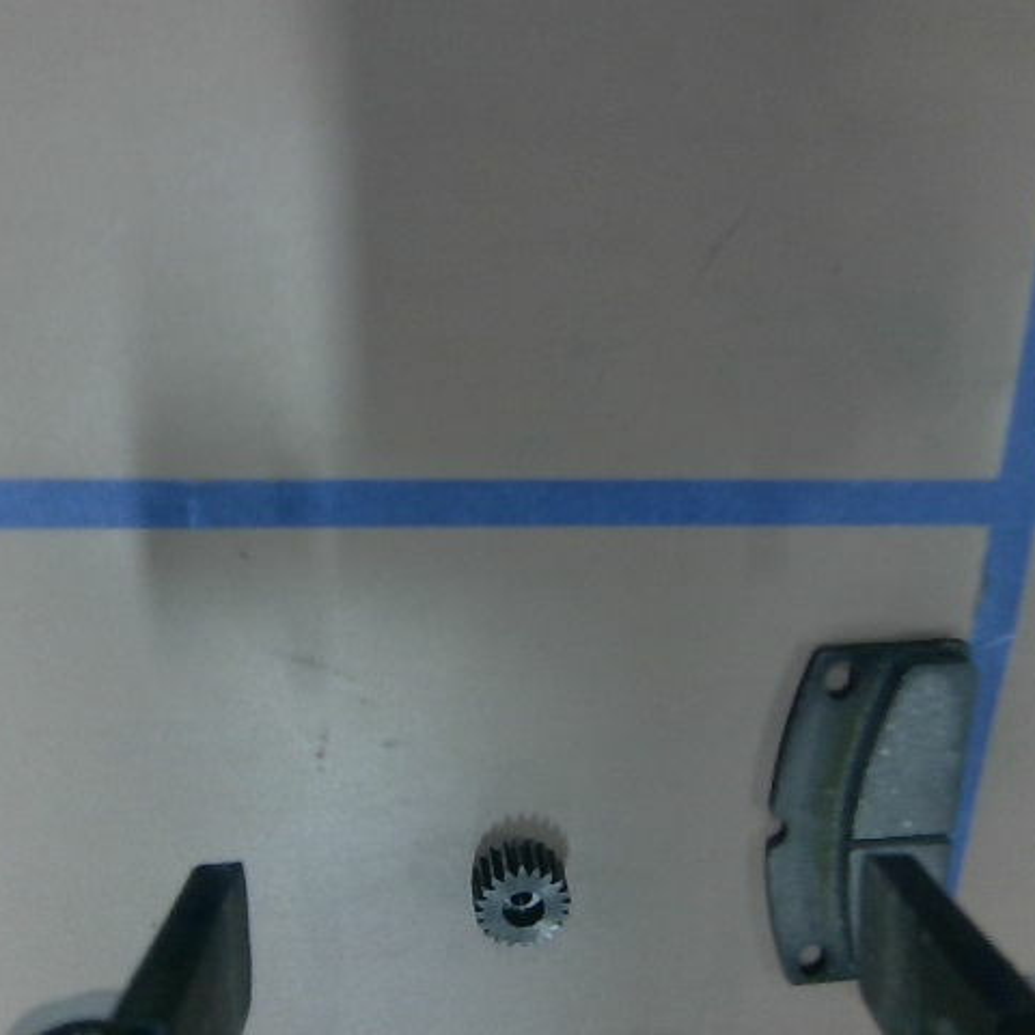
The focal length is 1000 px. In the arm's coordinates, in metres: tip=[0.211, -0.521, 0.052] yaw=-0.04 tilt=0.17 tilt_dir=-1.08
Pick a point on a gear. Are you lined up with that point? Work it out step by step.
Gear: at (522, 885)
Spot straight below the gripper: (503, 714)
Offset right in the picture ≈ 0.002 m
Offset up in the picture ≈ -0.037 m
Picture right, in the arm's axes = (cos(yaw), sin(yaw)) = (cos(-0.04), sin(-0.04)) = (0.999, -0.040)
Picture up, in the arm's axes = (-sin(yaw), cos(yaw)) = (0.040, 0.999)
Move = offset right * picture right + offset up * picture up = 0.002 * (0.999, -0.040) + (-0.037) * (0.040, 0.999) = (0.001, -0.037) m
Target = tip + move = (0.211, -0.521) + (0.001, -0.037) = (0.212, -0.558) m
Distance to move = sqrt(0.001^2 + (-0.037)^2) = 0.037 m
Lined up (within 0.02 m)? 0.037 >= 0.02, so no
